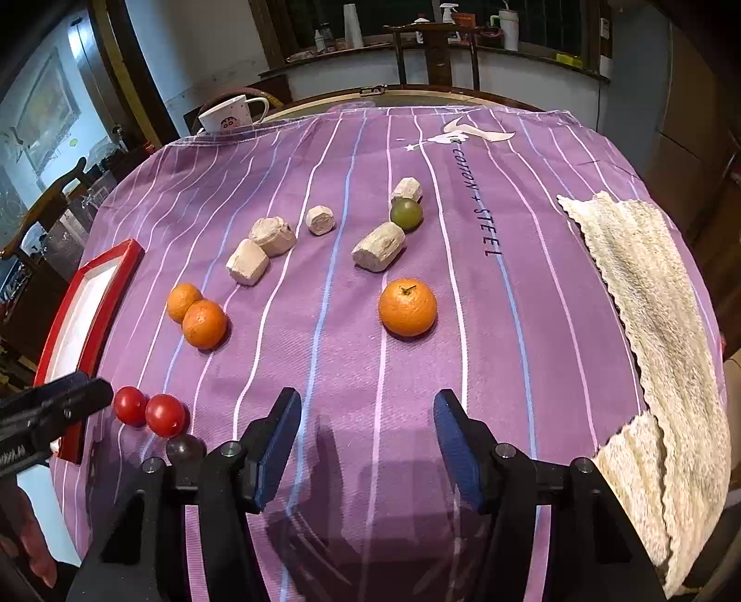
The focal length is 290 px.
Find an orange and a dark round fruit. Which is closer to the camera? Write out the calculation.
Orange: pixel (407, 304), depth ≈ 15.6 cm
Dark round fruit: pixel (184, 448), depth ≈ 13.6 cm
Depths: 13.6 < 15.6
Closer: dark round fruit
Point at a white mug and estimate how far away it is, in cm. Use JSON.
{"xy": [232, 114], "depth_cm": 38.0}
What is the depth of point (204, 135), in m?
0.395
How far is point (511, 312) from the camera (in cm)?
17.1
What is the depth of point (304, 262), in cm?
22.3
